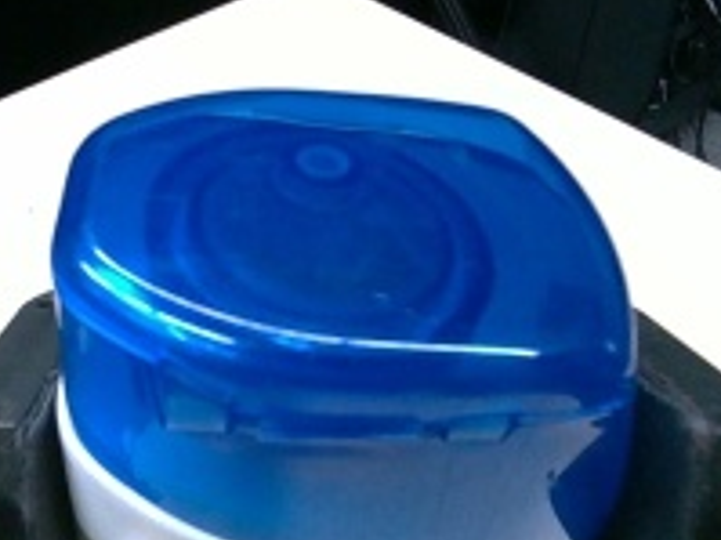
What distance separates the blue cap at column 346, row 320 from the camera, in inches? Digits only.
2.5
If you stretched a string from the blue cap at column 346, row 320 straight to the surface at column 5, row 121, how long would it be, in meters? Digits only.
0.426
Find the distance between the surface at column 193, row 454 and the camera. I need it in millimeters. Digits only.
64
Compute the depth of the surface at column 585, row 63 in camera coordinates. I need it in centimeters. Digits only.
136.7
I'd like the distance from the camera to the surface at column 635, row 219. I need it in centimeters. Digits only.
39.0
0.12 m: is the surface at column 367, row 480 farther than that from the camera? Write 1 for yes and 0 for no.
0
